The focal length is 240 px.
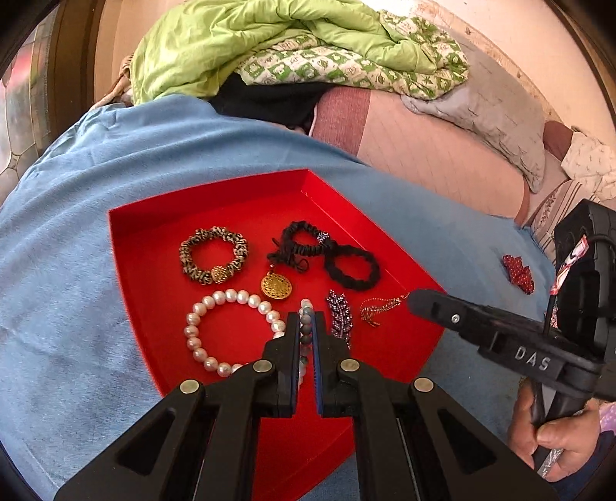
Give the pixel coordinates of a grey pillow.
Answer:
(497, 116)

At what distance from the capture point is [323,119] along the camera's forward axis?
0.467m

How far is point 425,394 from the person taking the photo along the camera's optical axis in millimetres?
61

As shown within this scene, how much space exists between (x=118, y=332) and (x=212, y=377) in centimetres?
7.8

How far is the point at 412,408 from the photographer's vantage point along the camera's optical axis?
0.198ft

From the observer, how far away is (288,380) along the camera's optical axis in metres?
0.075

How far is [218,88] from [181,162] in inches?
10.96

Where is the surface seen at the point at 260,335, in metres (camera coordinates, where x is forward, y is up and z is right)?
(0.158, -0.054, -0.032)

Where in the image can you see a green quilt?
(270, 42)

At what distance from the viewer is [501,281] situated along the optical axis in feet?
1.048

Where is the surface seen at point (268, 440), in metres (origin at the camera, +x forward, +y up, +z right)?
(0.110, -0.111, -0.023)

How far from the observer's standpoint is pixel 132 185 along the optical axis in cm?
20.0

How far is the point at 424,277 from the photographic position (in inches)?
8.47

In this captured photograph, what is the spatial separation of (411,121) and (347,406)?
57.2cm

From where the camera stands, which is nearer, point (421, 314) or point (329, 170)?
point (421, 314)

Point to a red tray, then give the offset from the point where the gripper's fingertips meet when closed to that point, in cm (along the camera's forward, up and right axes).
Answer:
(162, 247), offset (4.9, 4.4, -12.5)

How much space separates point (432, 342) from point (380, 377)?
134 millimetres

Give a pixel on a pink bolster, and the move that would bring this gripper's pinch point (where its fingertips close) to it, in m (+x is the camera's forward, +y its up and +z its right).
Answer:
[424,154], offset (0.347, 0.281, 0.283)

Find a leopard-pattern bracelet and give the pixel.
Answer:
(214, 256)

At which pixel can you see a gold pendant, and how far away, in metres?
[276,286], 0.187 metres

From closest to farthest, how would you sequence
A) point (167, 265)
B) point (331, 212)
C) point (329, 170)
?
point (167, 265)
point (331, 212)
point (329, 170)

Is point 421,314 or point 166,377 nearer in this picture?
point 166,377

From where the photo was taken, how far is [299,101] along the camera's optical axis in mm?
455
